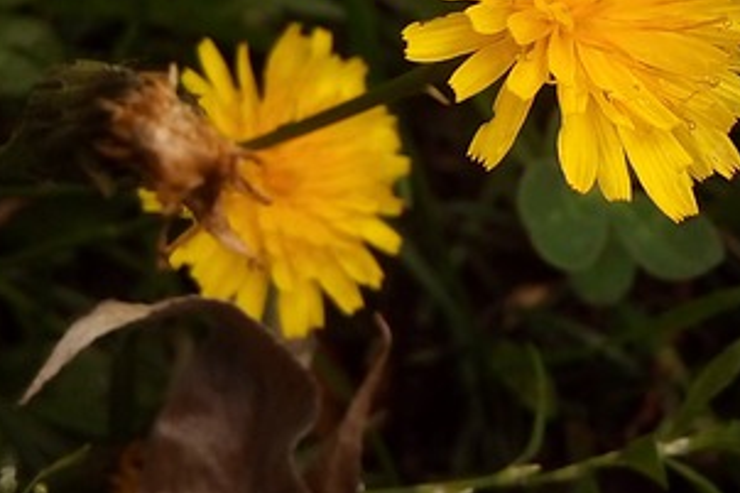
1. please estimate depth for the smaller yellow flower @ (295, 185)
23.8 cm
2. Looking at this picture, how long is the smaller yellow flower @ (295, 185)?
3.0 cm
